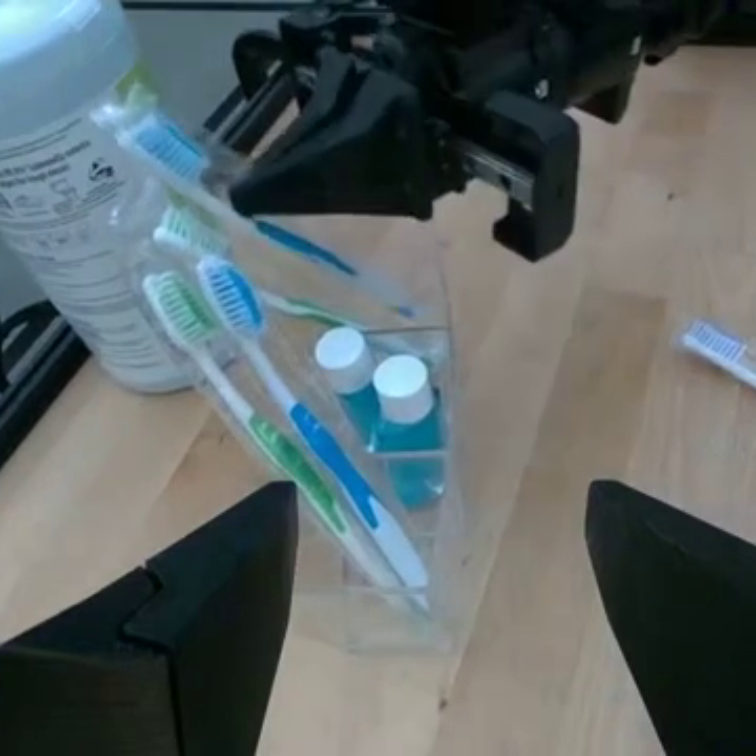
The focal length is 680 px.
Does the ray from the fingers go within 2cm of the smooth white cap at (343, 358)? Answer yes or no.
no

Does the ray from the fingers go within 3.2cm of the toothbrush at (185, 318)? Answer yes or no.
no

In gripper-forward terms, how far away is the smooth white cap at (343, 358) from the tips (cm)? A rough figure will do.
17cm

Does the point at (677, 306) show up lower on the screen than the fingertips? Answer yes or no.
no

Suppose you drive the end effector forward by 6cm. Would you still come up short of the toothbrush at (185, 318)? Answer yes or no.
yes

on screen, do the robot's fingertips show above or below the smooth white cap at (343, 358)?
below

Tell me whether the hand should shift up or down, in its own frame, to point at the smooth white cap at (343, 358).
down

